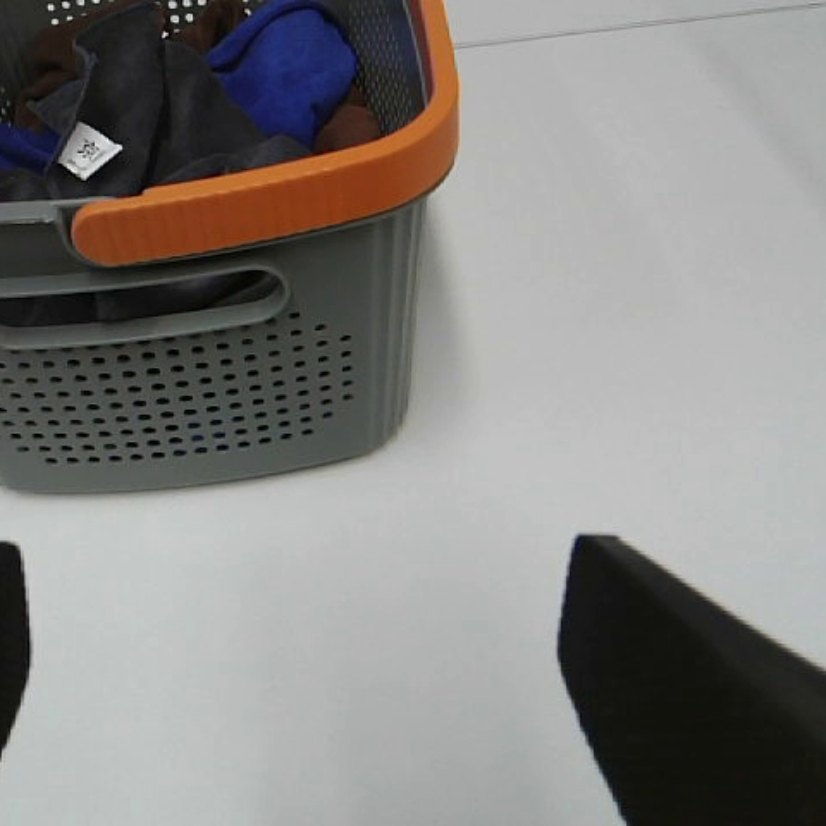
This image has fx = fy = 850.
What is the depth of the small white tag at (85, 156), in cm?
43.4
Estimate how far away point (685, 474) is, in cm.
41.8
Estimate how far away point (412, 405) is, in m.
0.46
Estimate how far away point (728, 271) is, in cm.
50.7
